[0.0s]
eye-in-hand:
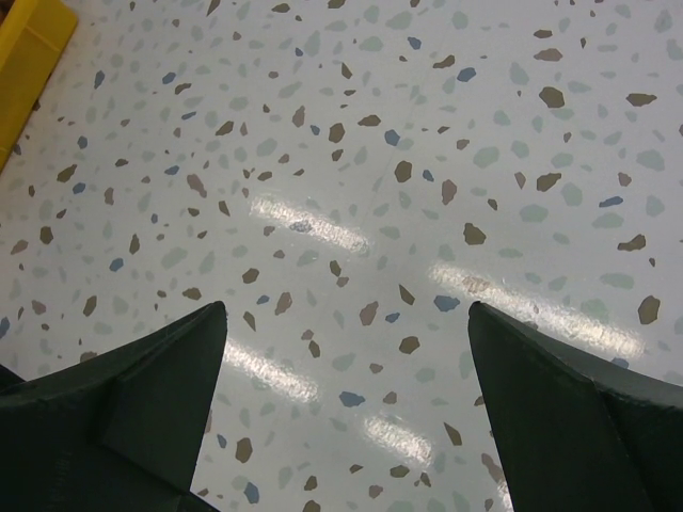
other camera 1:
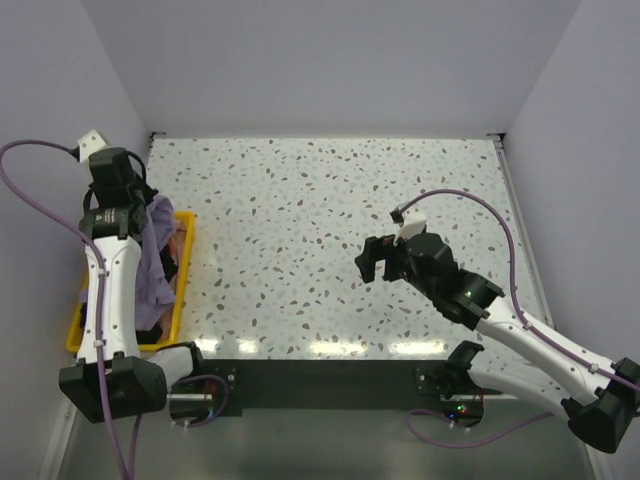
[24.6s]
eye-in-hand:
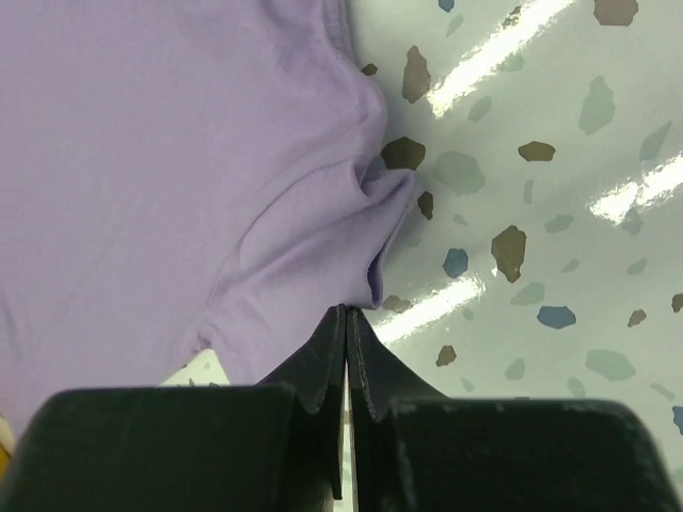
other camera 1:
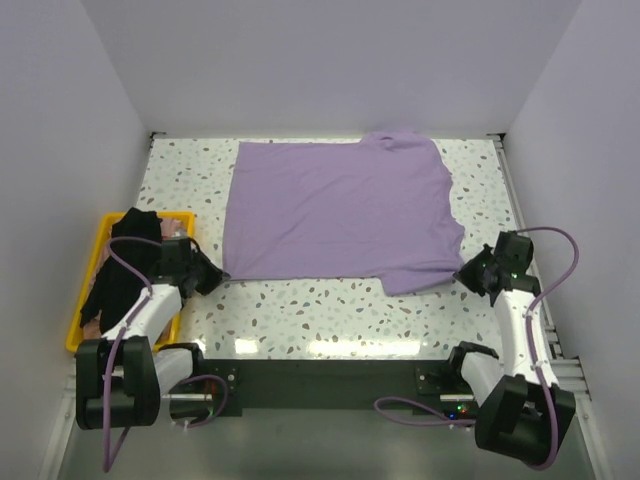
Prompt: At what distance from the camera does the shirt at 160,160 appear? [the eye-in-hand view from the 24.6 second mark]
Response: I'd estimate 263 millimeters.

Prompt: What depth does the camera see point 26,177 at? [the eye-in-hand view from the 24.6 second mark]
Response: Approximately 333 millimeters.

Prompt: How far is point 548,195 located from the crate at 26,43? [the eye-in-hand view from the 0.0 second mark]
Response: ~524 millimeters

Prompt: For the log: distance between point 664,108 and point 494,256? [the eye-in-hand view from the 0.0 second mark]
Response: Just about 167 millimeters.

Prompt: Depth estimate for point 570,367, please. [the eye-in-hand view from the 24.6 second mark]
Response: It's roughly 197 millimeters from the lens.

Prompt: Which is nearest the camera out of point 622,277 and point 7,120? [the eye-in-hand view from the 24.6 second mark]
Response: It's point 622,277.

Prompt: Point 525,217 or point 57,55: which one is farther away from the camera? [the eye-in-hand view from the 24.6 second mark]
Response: Point 57,55.

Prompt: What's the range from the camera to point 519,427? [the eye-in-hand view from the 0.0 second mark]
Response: 107 millimeters or so.

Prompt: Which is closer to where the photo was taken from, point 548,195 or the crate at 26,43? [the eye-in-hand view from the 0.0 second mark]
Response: The nearer one is point 548,195.

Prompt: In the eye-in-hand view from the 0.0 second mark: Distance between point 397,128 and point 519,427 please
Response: Around 294 millimeters.

